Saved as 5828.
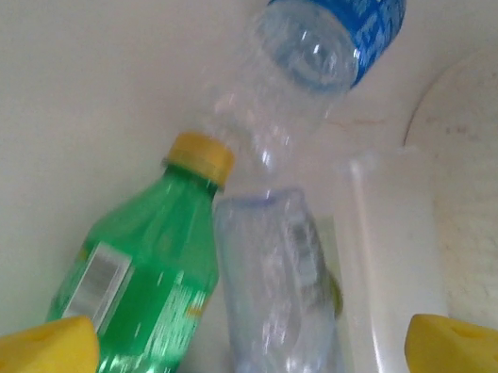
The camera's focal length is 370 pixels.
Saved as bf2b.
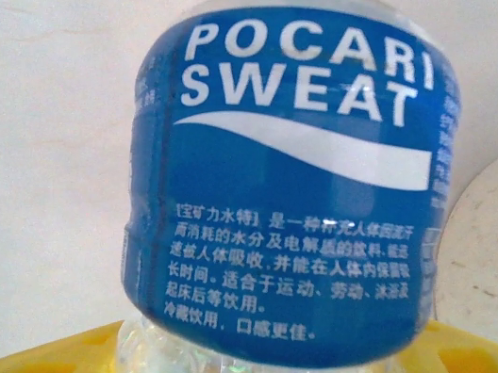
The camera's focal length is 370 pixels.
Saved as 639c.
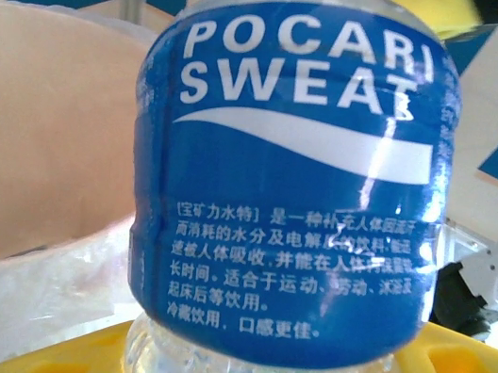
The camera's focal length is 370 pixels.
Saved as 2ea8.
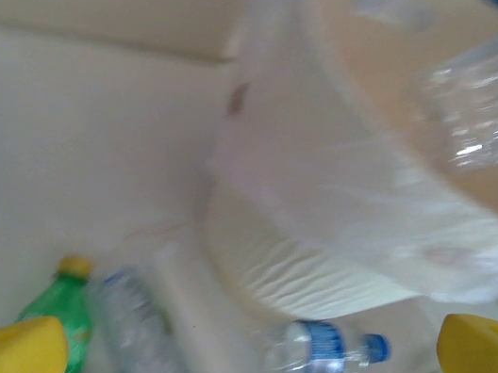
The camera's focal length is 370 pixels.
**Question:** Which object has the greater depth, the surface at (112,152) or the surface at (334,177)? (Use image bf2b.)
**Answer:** the surface at (112,152)

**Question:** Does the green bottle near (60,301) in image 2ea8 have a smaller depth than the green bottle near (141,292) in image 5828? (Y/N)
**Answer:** N

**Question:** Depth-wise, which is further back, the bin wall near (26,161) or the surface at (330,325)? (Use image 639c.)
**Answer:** the bin wall near (26,161)

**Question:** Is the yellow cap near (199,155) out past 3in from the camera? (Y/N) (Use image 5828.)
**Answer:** Y

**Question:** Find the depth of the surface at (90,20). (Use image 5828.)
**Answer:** 7.6in

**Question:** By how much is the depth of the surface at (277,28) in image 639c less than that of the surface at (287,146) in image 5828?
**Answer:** 5.0in

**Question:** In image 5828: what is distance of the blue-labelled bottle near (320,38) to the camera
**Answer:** 6.6in

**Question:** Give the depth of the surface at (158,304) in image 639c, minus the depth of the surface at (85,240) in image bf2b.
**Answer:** -6.0in

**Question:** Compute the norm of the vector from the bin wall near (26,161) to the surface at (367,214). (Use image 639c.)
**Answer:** 17.3in

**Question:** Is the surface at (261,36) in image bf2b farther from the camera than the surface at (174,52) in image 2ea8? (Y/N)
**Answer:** N

